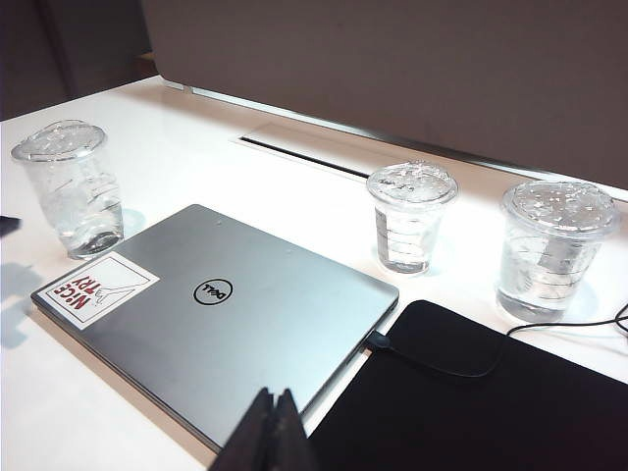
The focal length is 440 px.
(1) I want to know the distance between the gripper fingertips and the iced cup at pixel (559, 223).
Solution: The iced cup at pixel (559, 223) is 358 mm away.
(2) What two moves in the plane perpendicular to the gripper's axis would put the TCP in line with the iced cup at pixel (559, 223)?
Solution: Aligning the claw with the iced cup at pixel (559, 223) in the gripper's own frame takes 207 mm to the right and 109 mm down.
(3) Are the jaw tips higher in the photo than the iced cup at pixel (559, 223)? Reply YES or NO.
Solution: NO.
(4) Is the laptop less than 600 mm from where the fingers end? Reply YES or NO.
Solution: YES.
